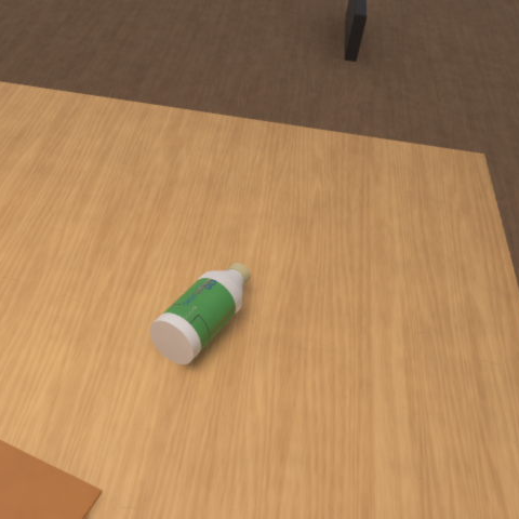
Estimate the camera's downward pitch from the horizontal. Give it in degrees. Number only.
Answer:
42
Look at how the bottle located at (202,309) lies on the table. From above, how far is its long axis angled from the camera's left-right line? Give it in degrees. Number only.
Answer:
59
